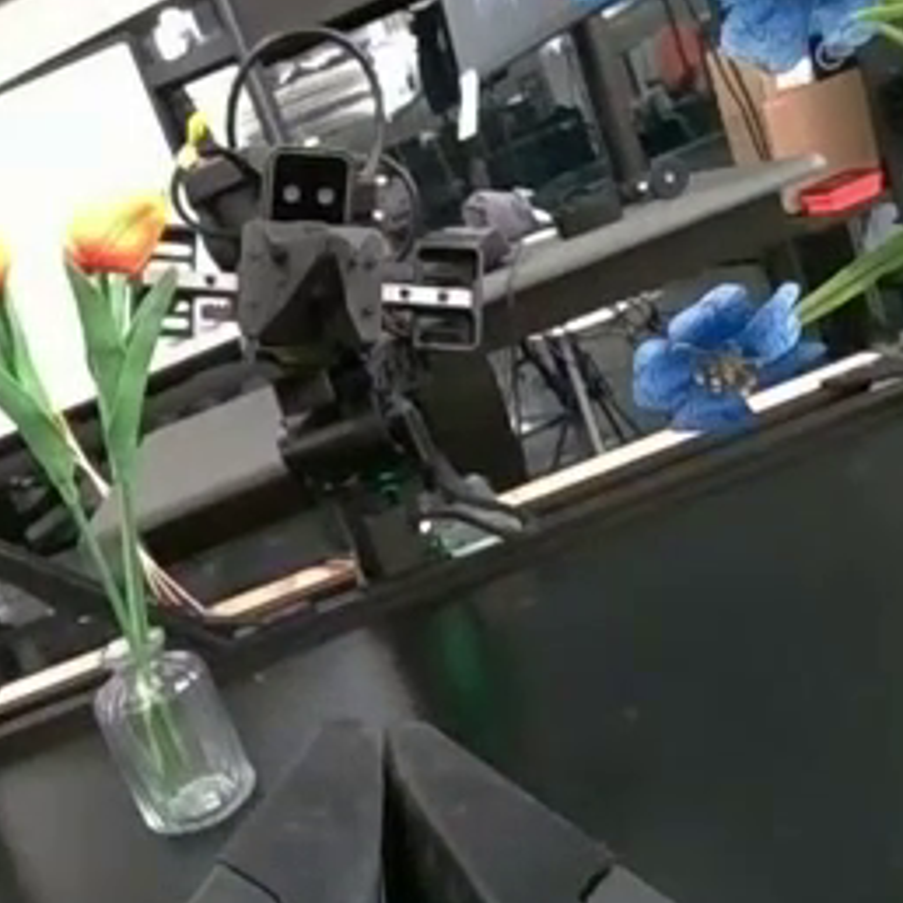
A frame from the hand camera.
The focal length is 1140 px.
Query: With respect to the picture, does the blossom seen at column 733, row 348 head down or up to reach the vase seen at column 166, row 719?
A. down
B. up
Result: A
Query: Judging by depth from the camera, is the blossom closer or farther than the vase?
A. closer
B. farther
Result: A
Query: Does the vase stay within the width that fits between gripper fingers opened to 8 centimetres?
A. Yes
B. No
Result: A
